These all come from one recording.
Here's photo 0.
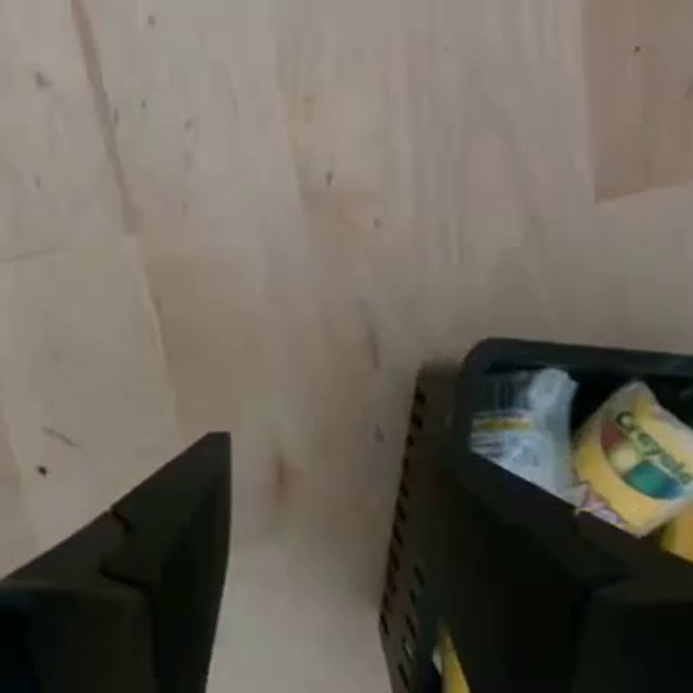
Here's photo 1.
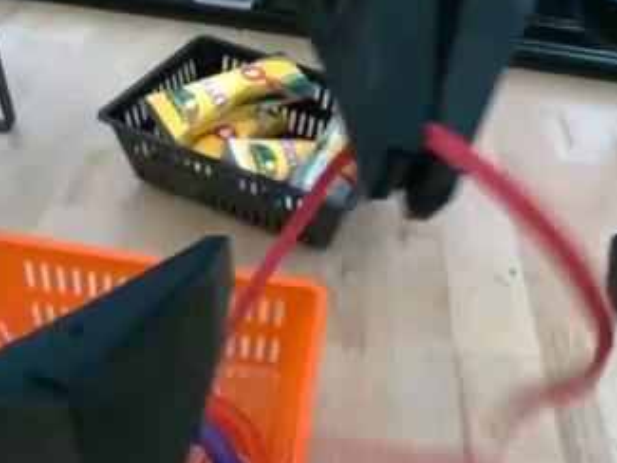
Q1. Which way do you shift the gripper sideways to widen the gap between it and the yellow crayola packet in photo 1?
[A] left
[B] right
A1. [B]

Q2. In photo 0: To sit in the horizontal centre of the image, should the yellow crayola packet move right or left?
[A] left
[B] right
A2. [A]

